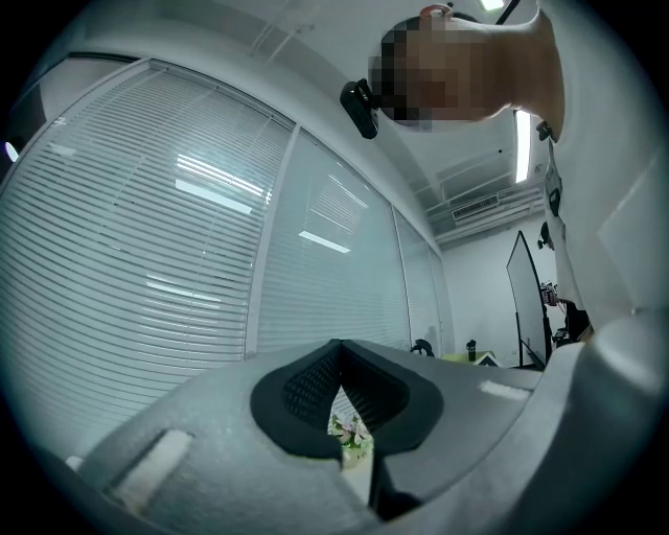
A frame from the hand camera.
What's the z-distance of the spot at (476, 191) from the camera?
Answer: 2.17 m
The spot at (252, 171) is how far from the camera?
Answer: 0.53 m
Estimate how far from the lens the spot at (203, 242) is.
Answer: 0.37 m
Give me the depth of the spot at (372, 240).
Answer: 1.01 m
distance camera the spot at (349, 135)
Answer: 1.31 m
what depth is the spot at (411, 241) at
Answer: 1.60 m
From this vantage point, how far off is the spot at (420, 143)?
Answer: 1.64 m
